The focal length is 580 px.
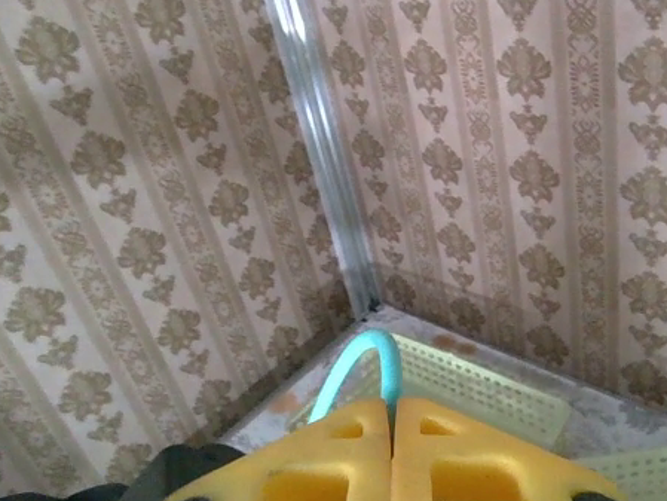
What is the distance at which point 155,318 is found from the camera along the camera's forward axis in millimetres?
824

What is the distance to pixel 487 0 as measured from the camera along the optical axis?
0.608 metres

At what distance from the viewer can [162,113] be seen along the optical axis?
29.75 inches

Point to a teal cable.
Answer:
[389, 366]

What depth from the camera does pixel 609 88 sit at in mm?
560

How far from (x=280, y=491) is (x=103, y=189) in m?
0.720

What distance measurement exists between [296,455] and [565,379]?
806mm

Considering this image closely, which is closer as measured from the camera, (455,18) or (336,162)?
(455,18)

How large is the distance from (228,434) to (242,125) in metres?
0.449

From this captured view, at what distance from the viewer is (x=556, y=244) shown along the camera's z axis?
0.721 meters

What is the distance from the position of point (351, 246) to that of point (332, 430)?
939mm

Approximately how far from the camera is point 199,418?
3.008ft

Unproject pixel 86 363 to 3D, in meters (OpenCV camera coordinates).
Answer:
(-0.312, 0.142, 0.776)

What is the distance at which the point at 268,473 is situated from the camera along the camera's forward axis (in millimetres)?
72

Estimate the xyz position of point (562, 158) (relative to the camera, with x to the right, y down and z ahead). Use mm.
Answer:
(265, -106, 646)

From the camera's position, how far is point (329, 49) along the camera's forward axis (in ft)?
2.732

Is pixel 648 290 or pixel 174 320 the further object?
pixel 174 320

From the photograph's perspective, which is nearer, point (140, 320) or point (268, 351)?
point (140, 320)
